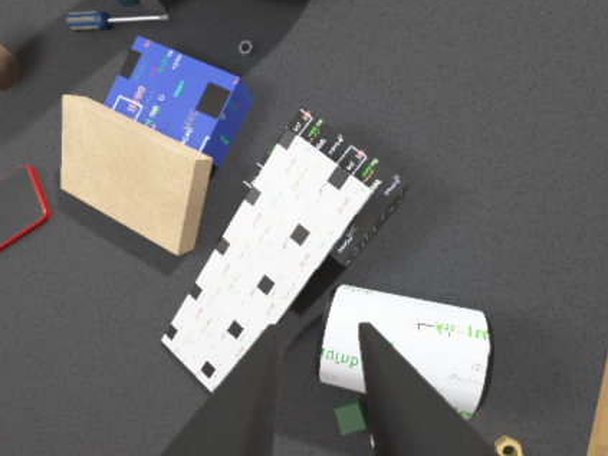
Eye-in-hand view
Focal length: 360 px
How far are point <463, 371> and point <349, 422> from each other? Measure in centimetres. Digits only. 10.7
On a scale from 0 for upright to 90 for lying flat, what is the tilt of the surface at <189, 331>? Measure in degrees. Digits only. 74
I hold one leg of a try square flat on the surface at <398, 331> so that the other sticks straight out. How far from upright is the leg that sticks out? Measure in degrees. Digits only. 23
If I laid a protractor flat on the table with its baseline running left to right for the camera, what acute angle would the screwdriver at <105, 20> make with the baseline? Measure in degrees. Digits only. 7
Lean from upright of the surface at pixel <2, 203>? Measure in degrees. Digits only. 90
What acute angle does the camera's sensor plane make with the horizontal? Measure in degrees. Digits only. 17
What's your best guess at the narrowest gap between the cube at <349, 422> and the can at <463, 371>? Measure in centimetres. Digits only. 1.8
